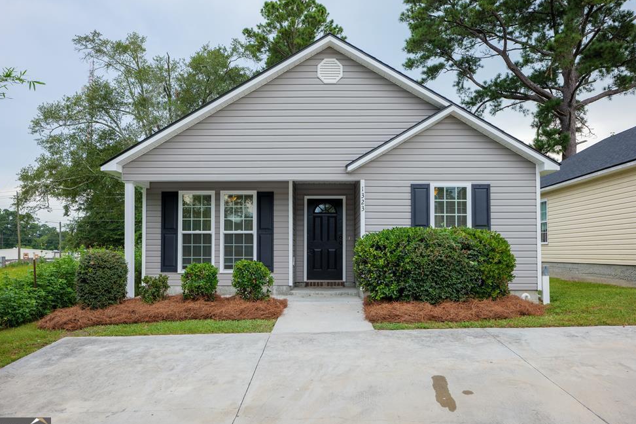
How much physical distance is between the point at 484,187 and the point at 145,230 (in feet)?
25.3

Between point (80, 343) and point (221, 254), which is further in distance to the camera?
point (221, 254)

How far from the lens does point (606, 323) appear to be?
20.5 ft

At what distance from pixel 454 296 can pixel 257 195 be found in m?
4.95

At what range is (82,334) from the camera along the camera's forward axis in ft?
20.6

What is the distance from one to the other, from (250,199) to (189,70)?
20.2 meters

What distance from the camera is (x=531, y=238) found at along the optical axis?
8652 mm

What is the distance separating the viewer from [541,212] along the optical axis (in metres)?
15.1

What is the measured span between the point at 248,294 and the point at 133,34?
2472cm

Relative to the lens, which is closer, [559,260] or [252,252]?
[252,252]

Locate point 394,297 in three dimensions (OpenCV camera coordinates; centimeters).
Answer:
(139, 154, 735)

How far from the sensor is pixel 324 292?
934cm

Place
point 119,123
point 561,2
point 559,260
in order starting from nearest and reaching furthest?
point 559,260 → point 561,2 → point 119,123

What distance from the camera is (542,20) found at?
2107 cm

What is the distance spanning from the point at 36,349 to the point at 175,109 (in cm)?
2095

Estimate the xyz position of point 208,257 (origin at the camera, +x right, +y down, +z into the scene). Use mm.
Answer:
(-2598, 1080, 9685)

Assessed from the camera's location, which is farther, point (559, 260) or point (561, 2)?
point (561, 2)

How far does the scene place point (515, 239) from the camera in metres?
8.66

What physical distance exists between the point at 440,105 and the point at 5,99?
8.03 meters

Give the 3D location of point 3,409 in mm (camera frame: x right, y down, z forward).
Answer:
(-2787, 1755, 3614)

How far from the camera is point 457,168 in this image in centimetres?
868

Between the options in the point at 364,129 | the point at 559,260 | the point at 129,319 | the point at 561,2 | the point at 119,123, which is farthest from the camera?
the point at 119,123

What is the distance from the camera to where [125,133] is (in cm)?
2509
